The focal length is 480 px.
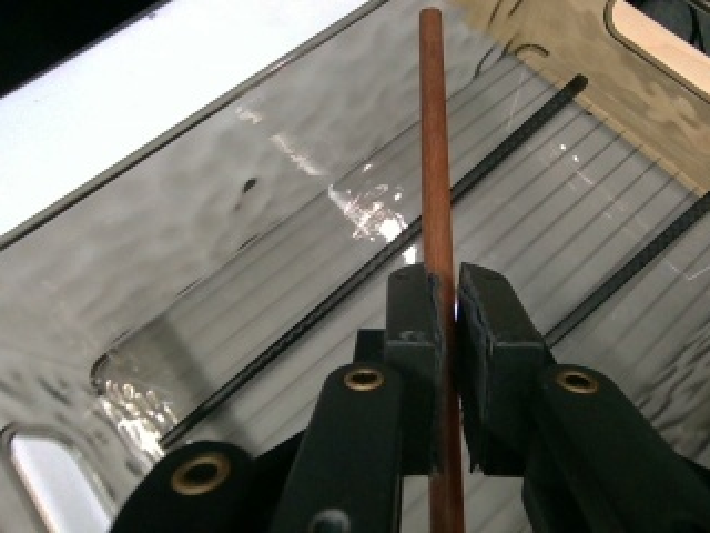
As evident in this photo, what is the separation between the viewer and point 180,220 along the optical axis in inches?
6.85

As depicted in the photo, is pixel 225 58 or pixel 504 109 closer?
pixel 504 109

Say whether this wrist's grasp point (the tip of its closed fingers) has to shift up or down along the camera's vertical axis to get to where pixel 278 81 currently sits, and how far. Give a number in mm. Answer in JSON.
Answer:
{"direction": "up", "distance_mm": 66}

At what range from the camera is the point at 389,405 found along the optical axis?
6.3 cm

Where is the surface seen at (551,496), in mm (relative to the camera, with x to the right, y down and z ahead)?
(27, 32, 64)

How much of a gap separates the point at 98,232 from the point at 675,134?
0.23 metres

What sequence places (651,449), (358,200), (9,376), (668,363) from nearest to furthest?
(651,449) < (9,376) < (668,363) < (358,200)

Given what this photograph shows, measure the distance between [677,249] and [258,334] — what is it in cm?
17.6

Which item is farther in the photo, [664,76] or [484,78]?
[484,78]

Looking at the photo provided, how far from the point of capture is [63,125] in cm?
25.0

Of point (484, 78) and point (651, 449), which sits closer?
point (651, 449)

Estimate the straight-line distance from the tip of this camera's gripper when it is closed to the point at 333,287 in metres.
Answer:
0.09

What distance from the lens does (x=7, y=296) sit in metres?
0.15

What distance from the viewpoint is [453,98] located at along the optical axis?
229 mm

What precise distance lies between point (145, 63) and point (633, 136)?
0.809ft

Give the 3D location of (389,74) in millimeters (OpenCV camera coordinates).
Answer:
(14, -76, 191)

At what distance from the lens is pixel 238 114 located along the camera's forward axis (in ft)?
0.51

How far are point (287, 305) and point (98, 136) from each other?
0.13 metres

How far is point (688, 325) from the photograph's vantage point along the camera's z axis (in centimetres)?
17.8

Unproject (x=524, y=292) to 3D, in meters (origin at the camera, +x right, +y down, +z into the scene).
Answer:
(0.069, 0.010, 0.190)

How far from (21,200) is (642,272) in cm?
27.8

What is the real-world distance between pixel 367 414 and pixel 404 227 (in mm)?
150

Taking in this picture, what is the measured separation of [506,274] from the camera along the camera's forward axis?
19.4 centimetres

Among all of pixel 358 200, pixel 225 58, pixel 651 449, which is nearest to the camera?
pixel 651 449

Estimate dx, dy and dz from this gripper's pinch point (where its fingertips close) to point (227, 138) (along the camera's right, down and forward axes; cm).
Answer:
(-5.9, -4.8, 4.9)

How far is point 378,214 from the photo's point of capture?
0.21 metres

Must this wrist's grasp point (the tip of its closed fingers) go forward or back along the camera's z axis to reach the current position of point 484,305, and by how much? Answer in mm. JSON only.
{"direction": "back", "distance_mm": 29}
